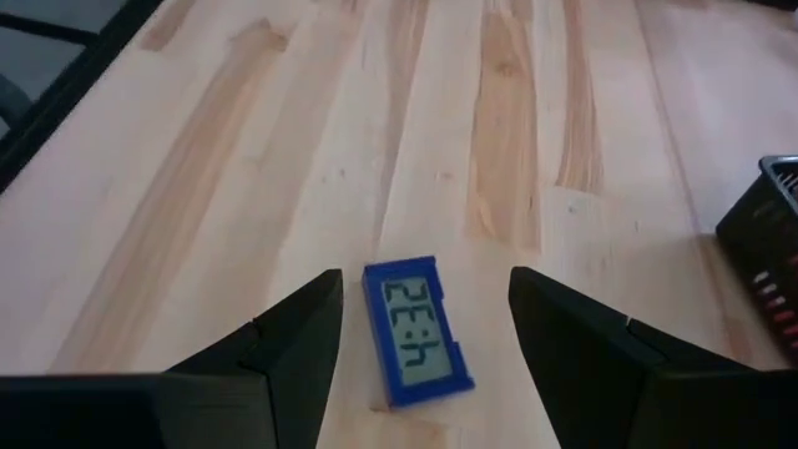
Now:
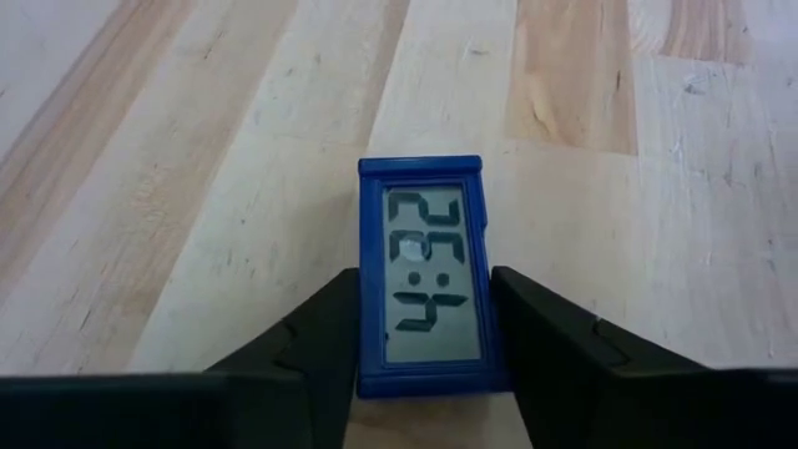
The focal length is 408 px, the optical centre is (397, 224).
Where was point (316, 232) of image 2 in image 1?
[351, 297]
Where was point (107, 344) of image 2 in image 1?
hidden
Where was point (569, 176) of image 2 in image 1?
[501, 264]
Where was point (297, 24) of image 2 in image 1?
[325, 145]
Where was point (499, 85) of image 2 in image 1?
[460, 201]
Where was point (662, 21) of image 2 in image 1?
[557, 162]
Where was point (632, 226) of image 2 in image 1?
hidden
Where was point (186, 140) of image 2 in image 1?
[255, 229]
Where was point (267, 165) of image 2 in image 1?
[314, 250]
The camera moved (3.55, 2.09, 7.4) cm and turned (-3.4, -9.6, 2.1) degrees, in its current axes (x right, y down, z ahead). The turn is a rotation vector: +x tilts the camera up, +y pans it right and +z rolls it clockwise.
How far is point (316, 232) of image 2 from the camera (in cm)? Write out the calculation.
Match in image 1: (351, 297)
Lens distortion: small
Corrected for the turn = (351, 297) rotated by (3.4, 9.6, -2.1) degrees = (422, 272)
Parallax in x = 422 - 316 = 106 px
Pixels from centre = 422 - 397 = 25 px
Depth = (focal length * move right - pixels from centre * move ahead) / parallax = (408 * 3.55 - 25 * 7.4) / 106 = (1448.4 - 185) / 106 = 1263.4 / 106 = 11.9 cm
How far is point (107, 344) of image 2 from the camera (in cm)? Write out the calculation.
Match in image 1: hidden, so can't triangulate
Depth: about 10.8 cm
